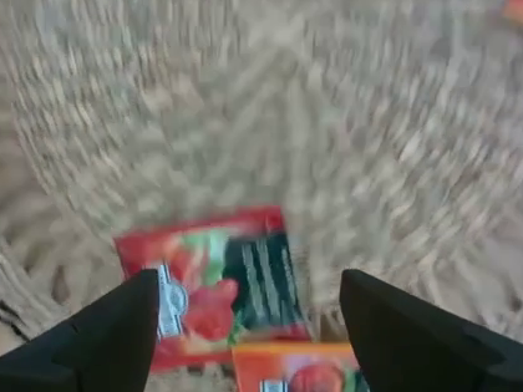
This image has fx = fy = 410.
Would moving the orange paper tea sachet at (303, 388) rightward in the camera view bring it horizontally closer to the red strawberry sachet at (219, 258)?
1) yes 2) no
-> 2)
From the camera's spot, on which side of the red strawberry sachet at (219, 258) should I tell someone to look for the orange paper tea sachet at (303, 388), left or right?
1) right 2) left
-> 1)
